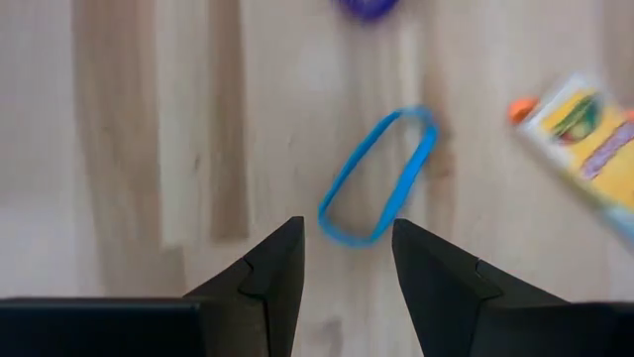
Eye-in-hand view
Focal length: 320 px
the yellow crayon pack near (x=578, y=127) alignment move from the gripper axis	Right by 0.11 metres, up by 0.03 metres
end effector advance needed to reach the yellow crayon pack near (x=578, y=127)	0.05 metres
